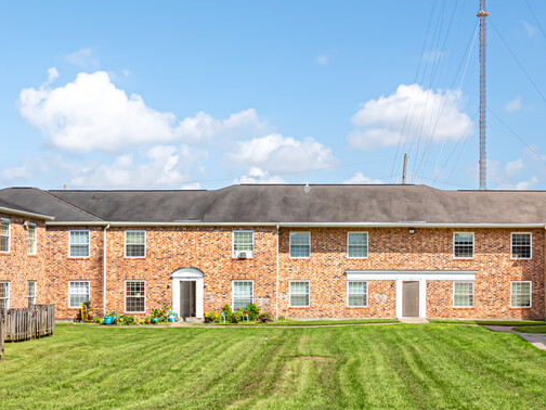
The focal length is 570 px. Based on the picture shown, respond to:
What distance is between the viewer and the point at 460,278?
3047 centimetres

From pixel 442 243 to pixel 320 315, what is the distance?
780 cm

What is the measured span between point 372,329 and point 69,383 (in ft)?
46.9

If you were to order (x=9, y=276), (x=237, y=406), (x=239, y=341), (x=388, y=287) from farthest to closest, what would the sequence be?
(x=388, y=287) → (x=9, y=276) → (x=239, y=341) → (x=237, y=406)

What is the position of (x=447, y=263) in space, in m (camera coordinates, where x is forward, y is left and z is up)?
(30.65, -9.65, -3.25)

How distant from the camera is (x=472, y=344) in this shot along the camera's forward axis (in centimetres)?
1834

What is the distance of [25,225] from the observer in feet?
90.3

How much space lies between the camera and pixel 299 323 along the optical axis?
2849 centimetres

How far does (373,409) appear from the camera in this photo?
9.91 metres

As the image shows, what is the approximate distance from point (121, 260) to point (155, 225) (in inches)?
108

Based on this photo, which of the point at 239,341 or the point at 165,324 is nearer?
the point at 239,341

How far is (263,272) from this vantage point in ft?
99.8

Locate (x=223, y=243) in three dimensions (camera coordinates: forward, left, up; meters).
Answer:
(30.76, 2.61, -2.19)

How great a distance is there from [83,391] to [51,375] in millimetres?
2339

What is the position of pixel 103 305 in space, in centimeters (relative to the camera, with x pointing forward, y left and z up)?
(3071, 912, -552)

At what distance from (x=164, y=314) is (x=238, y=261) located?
15.9 feet

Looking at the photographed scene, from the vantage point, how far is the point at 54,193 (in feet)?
120

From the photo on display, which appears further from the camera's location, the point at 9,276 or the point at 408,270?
the point at 408,270

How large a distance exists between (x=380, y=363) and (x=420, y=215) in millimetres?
17977

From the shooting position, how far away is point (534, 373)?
42.8 ft

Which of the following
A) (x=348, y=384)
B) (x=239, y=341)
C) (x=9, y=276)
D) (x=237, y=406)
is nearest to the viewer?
(x=237, y=406)

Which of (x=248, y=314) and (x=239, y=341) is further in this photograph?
(x=248, y=314)

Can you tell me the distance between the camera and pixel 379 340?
66.5 feet
